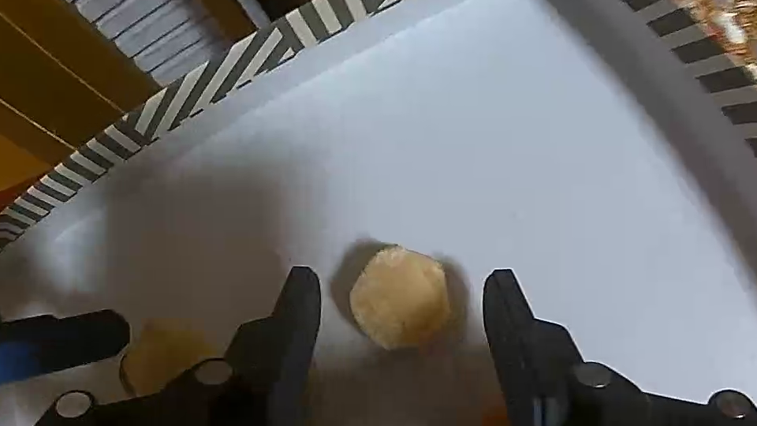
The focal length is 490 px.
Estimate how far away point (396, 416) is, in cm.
12.9
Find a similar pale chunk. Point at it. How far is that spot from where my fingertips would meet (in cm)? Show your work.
Where the fingertips would meet: pixel (401, 288), depth: about 12.9 cm
Similar pale chunk: pixel (399, 300), depth: about 12.7 cm
Ahead = object depth - fingertip depth = 12.7 - 12.9 = -0.2 cm
Right of the fingertips: about -0.1 cm
Down from the fingertips: about 0.3 cm
Total distance = sqrt(ahead^2 + right^2 + down^2) = sqrt((-0.2)^2 + (-0.1)^2 + 0.3^2) = 0.4 cm
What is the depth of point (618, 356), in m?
0.120
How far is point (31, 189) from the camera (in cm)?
15.6
